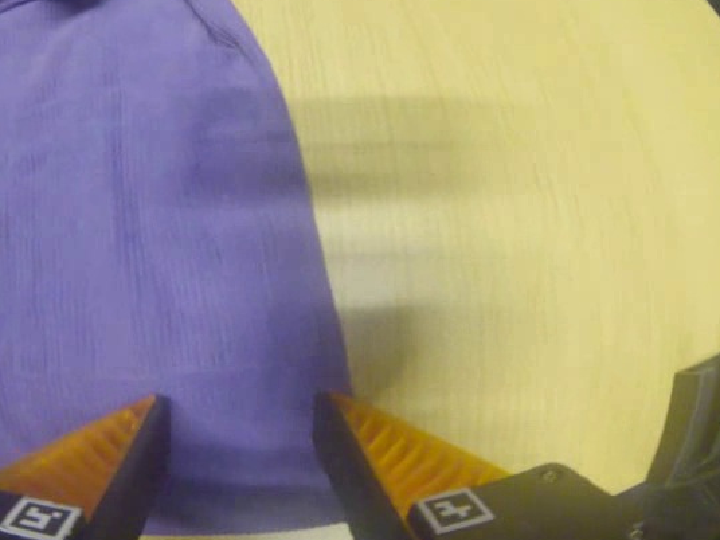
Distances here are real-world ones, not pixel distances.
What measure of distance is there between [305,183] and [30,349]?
0.416 feet

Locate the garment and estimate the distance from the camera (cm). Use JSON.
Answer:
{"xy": [74, 165], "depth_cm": 13.5}

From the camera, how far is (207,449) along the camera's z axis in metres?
0.13

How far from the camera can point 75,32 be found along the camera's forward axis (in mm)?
140

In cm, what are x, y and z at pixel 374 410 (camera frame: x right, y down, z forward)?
(0.7, 5.1, 13.4)

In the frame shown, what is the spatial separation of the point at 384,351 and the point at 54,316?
120 millimetres

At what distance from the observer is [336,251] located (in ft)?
0.49

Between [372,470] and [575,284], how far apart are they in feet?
0.37

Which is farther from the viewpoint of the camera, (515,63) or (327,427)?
(515,63)

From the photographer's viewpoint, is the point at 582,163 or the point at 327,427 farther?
the point at 582,163

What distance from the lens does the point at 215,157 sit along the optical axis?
143mm

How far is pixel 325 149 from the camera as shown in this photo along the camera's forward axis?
15.5cm

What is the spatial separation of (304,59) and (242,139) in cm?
5.3

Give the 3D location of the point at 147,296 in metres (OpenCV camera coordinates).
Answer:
(-0.071, 0.012, 0.134)

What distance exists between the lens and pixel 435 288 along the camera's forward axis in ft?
0.50

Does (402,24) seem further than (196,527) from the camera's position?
Yes

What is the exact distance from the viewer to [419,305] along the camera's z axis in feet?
0.49

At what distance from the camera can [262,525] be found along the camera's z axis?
5.30 inches
